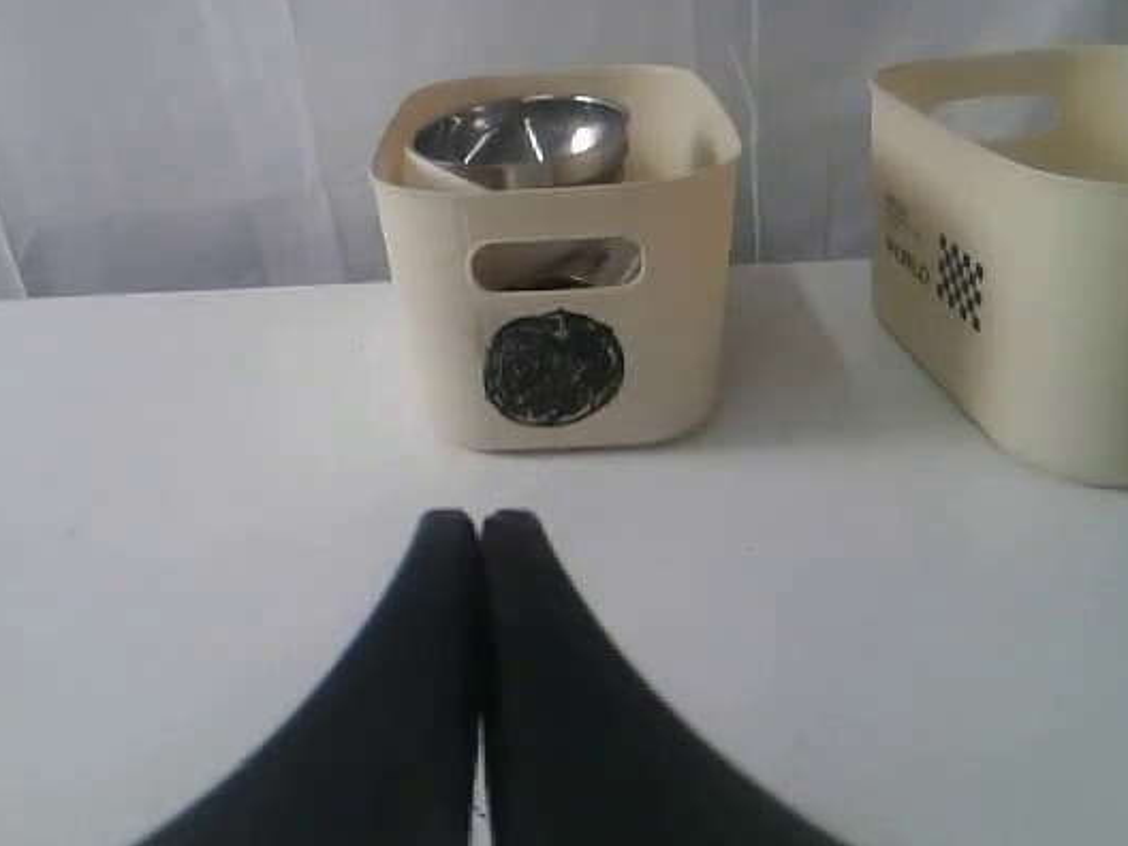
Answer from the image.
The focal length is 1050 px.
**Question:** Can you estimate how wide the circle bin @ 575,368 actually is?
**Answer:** approximately 15.5 centimetres

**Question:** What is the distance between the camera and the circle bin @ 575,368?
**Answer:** approximately 49.4 centimetres

